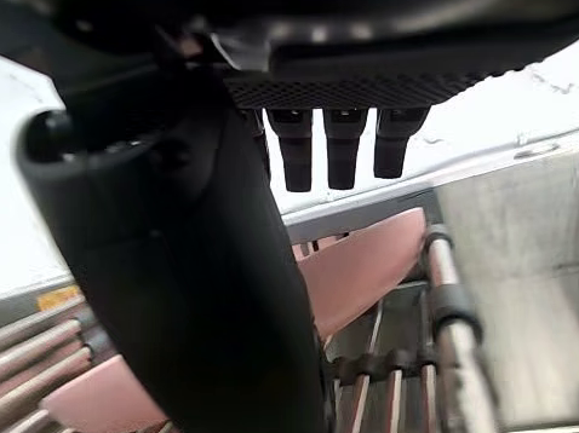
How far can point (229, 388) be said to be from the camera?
6.2cm

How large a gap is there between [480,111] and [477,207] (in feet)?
0.557

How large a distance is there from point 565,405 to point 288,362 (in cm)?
26.6

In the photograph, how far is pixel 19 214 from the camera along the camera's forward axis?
0.574 m

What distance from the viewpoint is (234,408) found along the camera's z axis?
2.51 inches

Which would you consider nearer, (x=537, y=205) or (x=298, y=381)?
(x=298, y=381)

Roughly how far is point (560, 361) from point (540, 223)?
0.093m

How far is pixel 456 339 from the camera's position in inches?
3.05

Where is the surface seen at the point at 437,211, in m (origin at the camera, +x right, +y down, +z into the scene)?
(0.096, -0.004, 0.230)

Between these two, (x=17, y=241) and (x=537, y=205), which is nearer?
(x=537, y=205)

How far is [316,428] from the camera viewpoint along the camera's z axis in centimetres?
7.2

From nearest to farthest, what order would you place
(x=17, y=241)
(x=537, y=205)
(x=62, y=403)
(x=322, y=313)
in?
(x=322, y=313) < (x=62, y=403) < (x=537, y=205) < (x=17, y=241)

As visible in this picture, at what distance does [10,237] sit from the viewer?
58.8 centimetres

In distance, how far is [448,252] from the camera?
116 mm

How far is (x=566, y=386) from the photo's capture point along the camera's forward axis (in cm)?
22.6

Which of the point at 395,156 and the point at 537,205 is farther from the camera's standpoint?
the point at 537,205

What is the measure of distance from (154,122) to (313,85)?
0.104 feet

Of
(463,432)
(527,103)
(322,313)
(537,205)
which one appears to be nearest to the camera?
(463,432)

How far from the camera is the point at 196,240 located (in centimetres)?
5.1

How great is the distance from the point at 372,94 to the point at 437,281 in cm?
5.4

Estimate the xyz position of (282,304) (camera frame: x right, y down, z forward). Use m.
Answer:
(-0.001, 0.015, 0.061)

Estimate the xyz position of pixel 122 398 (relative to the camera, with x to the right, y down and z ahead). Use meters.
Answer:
(-0.056, 0.062, 0.132)

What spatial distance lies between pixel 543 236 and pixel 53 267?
24.00 inches
